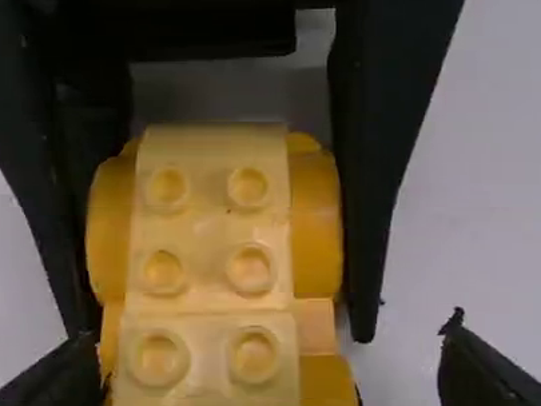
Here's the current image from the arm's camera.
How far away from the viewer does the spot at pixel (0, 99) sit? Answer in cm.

About 9.5cm from the camera.

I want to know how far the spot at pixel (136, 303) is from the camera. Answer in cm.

9.9cm from the camera.

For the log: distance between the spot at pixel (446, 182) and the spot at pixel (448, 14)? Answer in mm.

71mm or so.

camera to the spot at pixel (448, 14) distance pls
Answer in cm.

It's about 8.8cm away.

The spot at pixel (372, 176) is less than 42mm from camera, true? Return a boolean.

False

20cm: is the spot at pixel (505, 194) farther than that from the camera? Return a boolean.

False

